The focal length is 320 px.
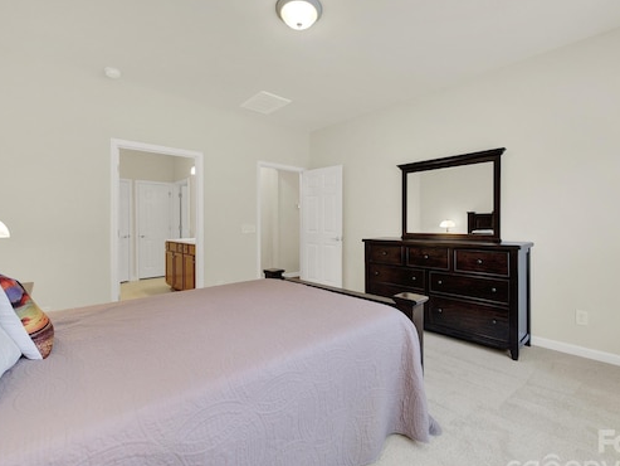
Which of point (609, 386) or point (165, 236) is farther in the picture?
point (165, 236)

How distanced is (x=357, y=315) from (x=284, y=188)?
5153 millimetres

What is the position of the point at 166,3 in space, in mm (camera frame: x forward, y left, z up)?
(2297, 977, 1580)

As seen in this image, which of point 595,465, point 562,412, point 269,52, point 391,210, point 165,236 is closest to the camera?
point 595,465

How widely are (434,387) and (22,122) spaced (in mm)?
4150

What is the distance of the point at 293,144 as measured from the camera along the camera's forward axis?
5122 mm

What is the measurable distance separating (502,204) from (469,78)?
1.36m

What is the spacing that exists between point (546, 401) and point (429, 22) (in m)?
2.74

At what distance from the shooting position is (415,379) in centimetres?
158

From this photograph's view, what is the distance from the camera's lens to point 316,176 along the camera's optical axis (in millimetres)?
5053

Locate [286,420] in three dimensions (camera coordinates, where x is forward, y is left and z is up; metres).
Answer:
(1.15, 0.08, -0.66)

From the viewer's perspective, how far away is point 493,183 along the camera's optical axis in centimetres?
308

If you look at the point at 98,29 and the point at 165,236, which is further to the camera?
the point at 165,236

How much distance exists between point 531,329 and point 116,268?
4.22 meters

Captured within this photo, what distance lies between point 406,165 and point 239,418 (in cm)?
336

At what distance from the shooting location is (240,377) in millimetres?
1073

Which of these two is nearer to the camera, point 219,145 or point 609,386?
point 609,386

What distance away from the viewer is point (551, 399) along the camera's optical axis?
1975 millimetres

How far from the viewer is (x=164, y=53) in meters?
2.96

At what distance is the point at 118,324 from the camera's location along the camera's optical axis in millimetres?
1578

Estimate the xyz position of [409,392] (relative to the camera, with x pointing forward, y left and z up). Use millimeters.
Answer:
(1603, -507, -803)

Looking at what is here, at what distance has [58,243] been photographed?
329cm

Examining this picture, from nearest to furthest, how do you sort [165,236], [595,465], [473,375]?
[595,465] < [473,375] < [165,236]
